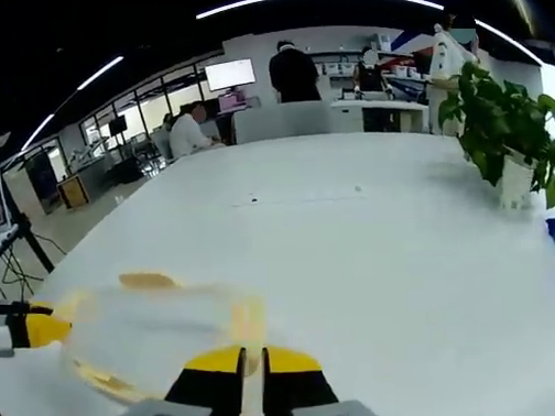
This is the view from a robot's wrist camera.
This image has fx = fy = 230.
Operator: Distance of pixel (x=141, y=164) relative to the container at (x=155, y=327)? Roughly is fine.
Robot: roughly 16 feet
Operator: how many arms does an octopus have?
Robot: an octopus has eight arms.
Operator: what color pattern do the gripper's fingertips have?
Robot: black and yellow sections
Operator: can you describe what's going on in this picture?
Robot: a gripper with black and yellow tips is reaching over a big white table, where something pale with yellowish edges looks blurred. there's a leafy green plant in a white pot on the right. behind the table is an office-like room with a few people, a lit screen and long ceiling lights.
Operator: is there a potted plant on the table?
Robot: yes, there's a leafy green one on the right side.
